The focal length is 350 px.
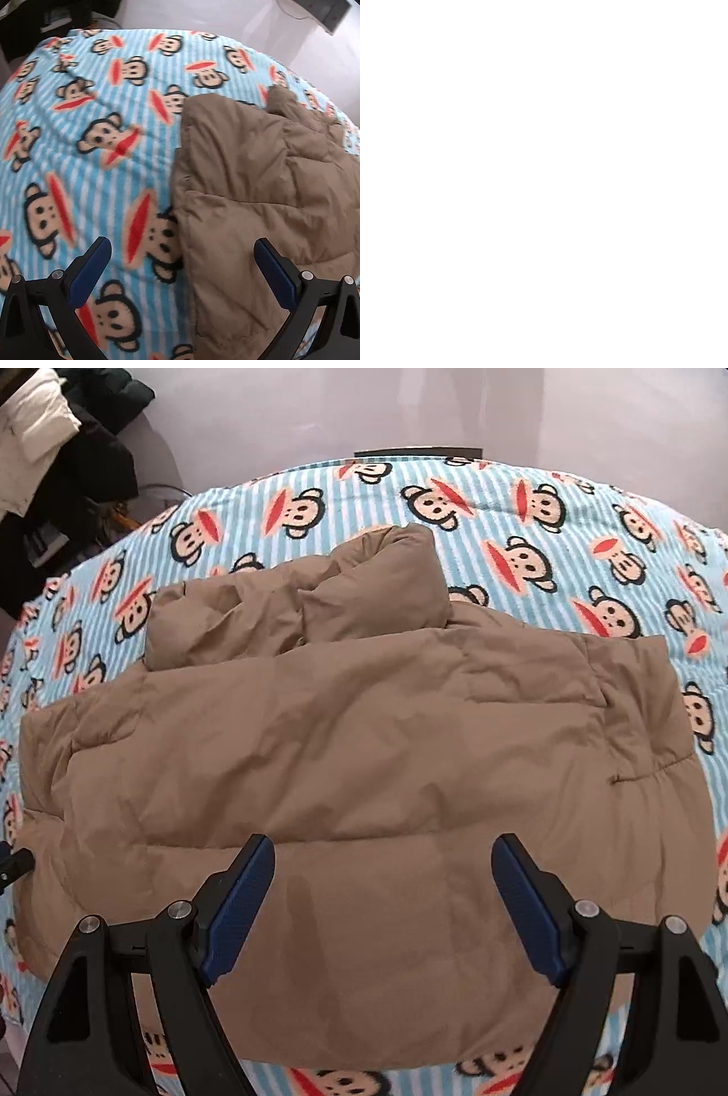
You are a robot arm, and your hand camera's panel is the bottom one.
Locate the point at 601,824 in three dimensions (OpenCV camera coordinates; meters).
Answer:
(0.142, 0.054, 0.166)

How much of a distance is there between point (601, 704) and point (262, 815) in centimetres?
23.1

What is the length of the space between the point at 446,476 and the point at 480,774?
36.0 cm

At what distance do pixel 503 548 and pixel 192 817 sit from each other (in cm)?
36.4

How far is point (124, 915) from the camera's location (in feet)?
0.522

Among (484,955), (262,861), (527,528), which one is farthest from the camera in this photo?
(527,528)

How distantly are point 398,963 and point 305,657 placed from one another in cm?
18.7

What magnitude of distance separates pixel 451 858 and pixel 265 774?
0.377 feet

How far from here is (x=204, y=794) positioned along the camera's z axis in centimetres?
18.8

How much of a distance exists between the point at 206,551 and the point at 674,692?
46.7 cm

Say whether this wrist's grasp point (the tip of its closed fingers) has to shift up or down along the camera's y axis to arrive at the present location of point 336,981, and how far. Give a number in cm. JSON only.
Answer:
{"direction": "down", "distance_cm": 8.8}

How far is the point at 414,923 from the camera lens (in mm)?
156

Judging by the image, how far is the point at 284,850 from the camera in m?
0.183

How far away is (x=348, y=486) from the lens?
320mm

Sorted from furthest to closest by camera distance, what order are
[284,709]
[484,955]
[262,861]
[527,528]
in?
1. [527,528]
2. [284,709]
3. [484,955]
4. [262,861]

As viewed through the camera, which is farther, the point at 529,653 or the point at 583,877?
the point at 529,653

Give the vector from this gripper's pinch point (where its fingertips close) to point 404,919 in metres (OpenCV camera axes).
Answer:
(0.011, 0.053, 0.031)

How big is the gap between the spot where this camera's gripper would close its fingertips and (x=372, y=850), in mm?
54

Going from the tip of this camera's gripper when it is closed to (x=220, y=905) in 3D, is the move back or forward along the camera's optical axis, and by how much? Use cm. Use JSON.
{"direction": "back", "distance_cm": 5.4}

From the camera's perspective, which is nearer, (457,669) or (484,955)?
(484,955)

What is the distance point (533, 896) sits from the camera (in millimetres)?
73

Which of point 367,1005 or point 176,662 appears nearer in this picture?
point 367,1005

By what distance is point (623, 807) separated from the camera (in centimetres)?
17.0

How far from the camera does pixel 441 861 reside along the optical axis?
16.9cm

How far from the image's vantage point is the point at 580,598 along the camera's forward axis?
281 millimetres

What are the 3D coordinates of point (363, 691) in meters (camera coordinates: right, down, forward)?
(0.000, -0.025, 0.206)

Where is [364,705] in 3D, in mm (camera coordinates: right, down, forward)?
(0, -16, 204)
